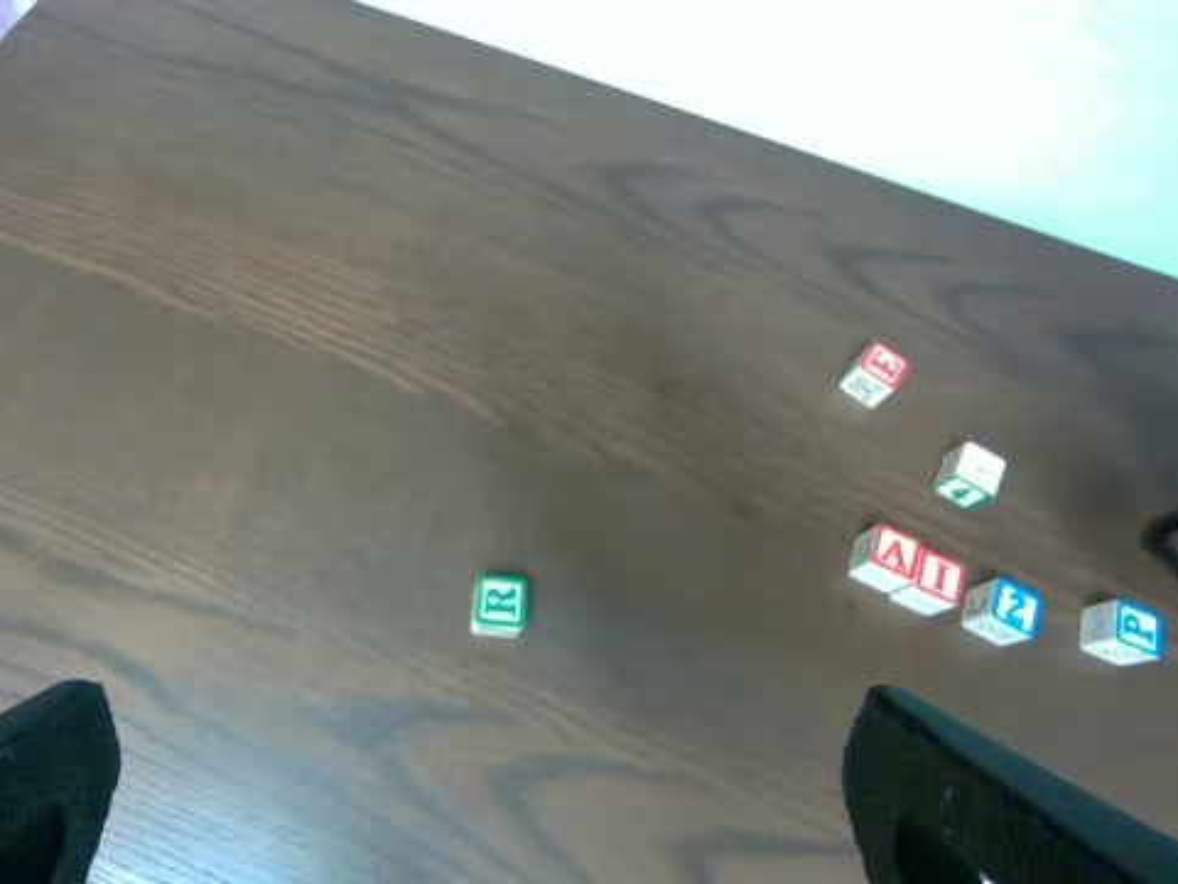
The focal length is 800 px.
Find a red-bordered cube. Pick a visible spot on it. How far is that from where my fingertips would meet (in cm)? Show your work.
Where the fingertips would meet: at (466, 724), depth ≈ 9.5 cm
Red-bordered cube: at (936, 593), depth ≈ 50.1 cm
Ahead = object depth − fingertip depth = 50.1 − 9.5 = 40.6 cm
Right of the fingertips ≈ 29.3 cm
Down from the fingertips ≈ 6.2 cm
Total distance = √(ahead² + right² + down²) = √(40.6² + 29.3² + 6.2²) = 50.5 cm
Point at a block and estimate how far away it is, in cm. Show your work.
Position in the image: (1120, 624)
Opposite edges: (1122, 600), (1122, 664)
Apparent span = 664 − 600 = 64 px
True span ≈ 4.2 cm
Depth = focal length × true span / apparent span = 800 × 4.2 / 64 = 52.5 cm
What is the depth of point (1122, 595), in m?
0.542
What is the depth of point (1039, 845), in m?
0.064
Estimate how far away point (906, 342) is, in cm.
61.4
